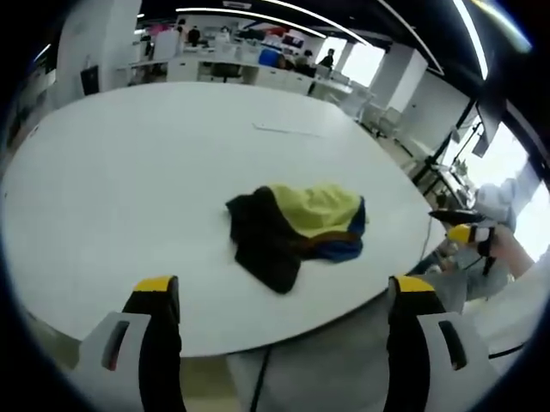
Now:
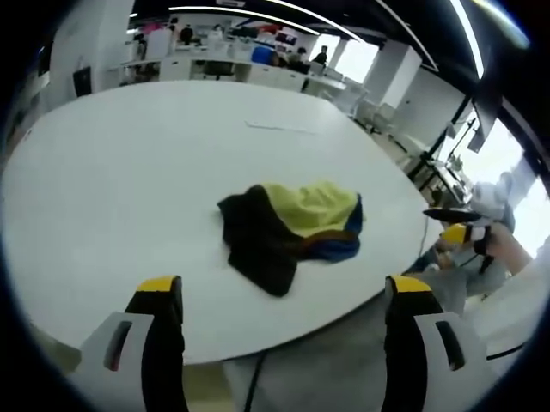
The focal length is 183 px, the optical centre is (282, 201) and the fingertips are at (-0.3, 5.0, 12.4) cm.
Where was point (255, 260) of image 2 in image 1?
[261, 258]
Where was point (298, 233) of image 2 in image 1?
[303, 233]
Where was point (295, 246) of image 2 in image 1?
[299, 245]
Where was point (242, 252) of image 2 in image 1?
[249, 250]
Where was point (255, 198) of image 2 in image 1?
[262, 199]
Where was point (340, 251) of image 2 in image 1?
[343, 251]
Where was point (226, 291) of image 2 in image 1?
[230, 288]
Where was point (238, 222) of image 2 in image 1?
[245, 221]
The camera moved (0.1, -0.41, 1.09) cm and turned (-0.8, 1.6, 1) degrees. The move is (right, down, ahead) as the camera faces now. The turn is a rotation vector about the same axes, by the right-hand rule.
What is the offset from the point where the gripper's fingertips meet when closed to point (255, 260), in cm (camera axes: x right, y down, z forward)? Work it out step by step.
Match in image 1: (261, 258)
Lens distortion: small
Without the rotation = (261, 258) rotated by (0.8, -1.6, -1) degrees = (257, 256)
Disparity in y = 256 - 260 = -4 px, too small to triangulate
Depth by eye ≈ 26.8 cm
Right of the camera ≈ -4.0 cm
Down from the camera ≈ 9.1 cm
Offset = (right, down, depth) - fingertips = (-4.0, 9.1, 26.8) - (-0.3, 5.0, 12.4) = (-3.7, 4.1, 14.4) cm
Between the fingers? no
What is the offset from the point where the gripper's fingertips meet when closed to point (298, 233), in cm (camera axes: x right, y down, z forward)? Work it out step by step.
Match in image 1: (303, 233)
Lens distortion: small
Without the rotation = (303, 233) rotated by (0.8, -1.6, -1) degrees = (298, 230)
Disparity in y = 230 - 233 = -3 px, too small to triangulate
Depth by eye ≈ 31.4 cm
Right of the camera ≈ 2.9 cm
Down from the camera ≈ 5.7 cm
Offset = (right, down, depth) - fingertips = (2.9, 5.7, 31.4) - (-0.3, 5.0, 12.4) = (3.2, 0.7, 19.0) cm
Between the fingers? no
